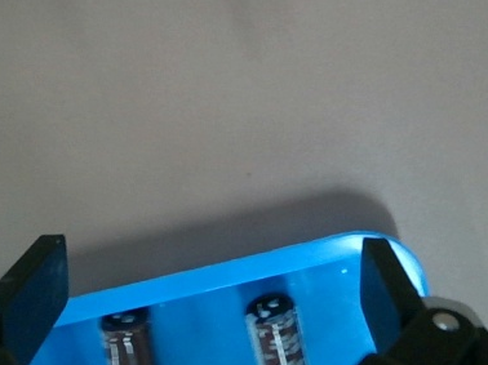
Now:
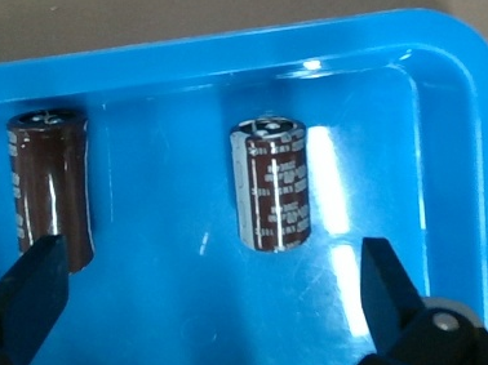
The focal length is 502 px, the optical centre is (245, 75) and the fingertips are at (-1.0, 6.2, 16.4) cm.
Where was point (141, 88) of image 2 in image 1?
[182, 297]
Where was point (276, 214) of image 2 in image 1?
out of view
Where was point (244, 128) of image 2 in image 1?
[254, 308]
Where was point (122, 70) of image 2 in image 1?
[169, 292]
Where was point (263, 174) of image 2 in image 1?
[268, 345]
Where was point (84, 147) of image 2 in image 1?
[150, 334]
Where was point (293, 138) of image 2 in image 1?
[285, 319]
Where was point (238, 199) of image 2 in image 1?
[255, 358]
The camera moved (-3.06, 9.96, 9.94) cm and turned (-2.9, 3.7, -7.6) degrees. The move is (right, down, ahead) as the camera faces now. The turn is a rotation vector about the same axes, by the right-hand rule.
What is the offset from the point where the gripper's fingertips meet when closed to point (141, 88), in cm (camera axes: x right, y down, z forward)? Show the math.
In image 1: (182, 297)
Lens distortion: small
With the camera's turn undone = (182, 297) rotated by (2.9, -3.7, 7.6) degrees = (123, 258)
Parallax in y = 258 - 88 = 170 px
Pixels from centre = 258 - 75 = 183 px
Depth = (focal length * move down - pixels from centre * move ahead) / parallax = (502 * 9.96 - 183 * 9.94) / 170 = (4999.92 - 1819.02) / 170 = 3180.9 / 170 = 18.7 cm
Right of the camera = (x - centre x) * depth / focal length = (141 - 245) * 18.7 / 502 = -3.9 cm
Down from the camera = (y - centre y) * depth / focal length = (88 - 75) * 18.7 / 502 = 0.5 cm
From the fingertips = (right, down, depth) - fingertips = (-3.9, 0.5, 18.7) - (-1.0, 6.2, 16.4) = (-2.9, -5.7, 2.3) cm
If I closed now, would that point be between the fingertips? no
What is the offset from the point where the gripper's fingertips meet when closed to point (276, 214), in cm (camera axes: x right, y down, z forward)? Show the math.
In image 1: out of view, so can't triangulate
Estimated depth: about 18.8 cm
Right of the camera = (x - centre x) * depth / focal length = (276 - 245) * 18.8 / 502 = 1.2 cm
Down from the camera = (y - centre y) * depth / focal length = (214 - 75) * 18.8 / 502 = 5.2 cm
From the fingertips = (right, down, depth) - fingertips = (1.2, 5.2, 18.8) - (-1.0, 6.2, 16.4) = (2.2, -1.0, 2.4) cm
If I closed now, would that point be between the fingertips? no
